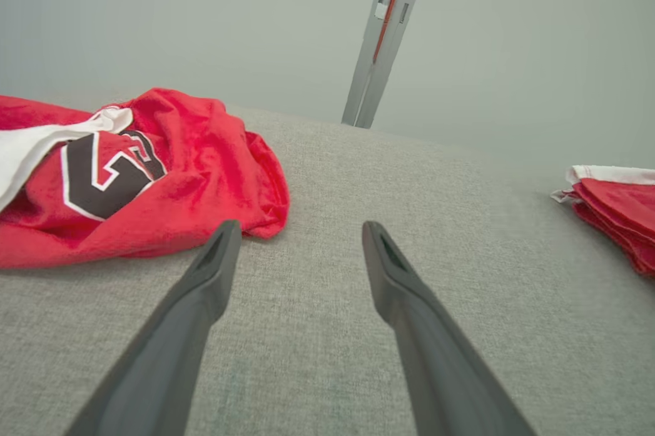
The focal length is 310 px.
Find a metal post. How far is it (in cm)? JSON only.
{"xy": [372, 68], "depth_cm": 66.1}
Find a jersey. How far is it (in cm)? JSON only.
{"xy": [172, 179], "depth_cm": 19.0}
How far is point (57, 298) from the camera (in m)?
0.161
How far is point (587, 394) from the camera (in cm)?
16.2
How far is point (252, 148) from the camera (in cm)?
27.3
